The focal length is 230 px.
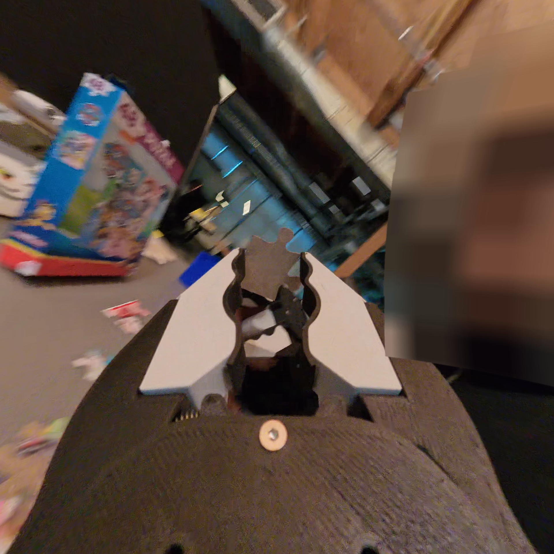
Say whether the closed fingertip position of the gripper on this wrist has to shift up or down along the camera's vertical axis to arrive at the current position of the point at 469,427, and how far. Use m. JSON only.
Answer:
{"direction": "down", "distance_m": 0.050}

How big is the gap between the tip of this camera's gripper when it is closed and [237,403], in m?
0.345

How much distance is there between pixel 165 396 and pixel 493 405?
37.9cm

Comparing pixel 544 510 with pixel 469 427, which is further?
pixel 544 510

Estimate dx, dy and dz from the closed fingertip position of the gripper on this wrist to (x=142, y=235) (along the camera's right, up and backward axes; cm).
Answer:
(-22.1, 5.4, -22.8)

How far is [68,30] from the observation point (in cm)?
22.6

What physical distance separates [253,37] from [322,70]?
102.8 centimetres

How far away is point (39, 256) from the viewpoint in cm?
23.5

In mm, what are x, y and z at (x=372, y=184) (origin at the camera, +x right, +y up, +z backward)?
(1177, 1134, -2859)

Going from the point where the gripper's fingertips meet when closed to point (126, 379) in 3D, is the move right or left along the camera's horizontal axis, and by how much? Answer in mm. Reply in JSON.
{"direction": "left", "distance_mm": 42}

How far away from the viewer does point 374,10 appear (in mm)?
2316

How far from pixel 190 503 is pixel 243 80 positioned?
5782 mm

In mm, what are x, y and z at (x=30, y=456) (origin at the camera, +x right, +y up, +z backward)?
(-156, -114, -147)

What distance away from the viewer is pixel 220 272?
0.111 m

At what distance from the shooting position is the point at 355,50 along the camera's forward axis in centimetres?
274.3

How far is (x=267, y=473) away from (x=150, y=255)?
63.7 cm

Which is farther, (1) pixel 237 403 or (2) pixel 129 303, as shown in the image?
(1) pixel 237 403

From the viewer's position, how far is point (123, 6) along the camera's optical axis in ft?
0.868

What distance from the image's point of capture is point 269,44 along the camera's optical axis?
2.510 m

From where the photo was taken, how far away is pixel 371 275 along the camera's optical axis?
4.594 metres

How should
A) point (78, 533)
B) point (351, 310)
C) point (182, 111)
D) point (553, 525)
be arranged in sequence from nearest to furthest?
point (78, 533), point (351, 310), point (553, 525), point (182, 111)

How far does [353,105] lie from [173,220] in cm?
282.5

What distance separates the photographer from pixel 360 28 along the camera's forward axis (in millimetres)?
2527

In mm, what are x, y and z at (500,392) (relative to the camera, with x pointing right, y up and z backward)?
(274, -141, -285)

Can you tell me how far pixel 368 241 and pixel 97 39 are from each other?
3326mm

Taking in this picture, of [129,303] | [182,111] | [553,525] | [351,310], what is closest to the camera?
[351,310]

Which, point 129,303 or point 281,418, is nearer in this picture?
point 281,418
